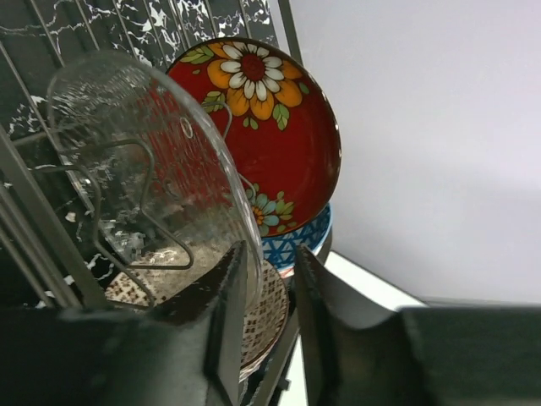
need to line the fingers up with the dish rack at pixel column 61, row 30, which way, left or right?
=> Left.
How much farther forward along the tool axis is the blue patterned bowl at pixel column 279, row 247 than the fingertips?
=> 0.069m.
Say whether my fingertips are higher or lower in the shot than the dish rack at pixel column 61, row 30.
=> Lower.
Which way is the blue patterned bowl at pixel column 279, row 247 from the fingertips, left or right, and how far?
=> 0.007m right.
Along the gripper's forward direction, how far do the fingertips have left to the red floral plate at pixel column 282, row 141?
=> 0.121m.
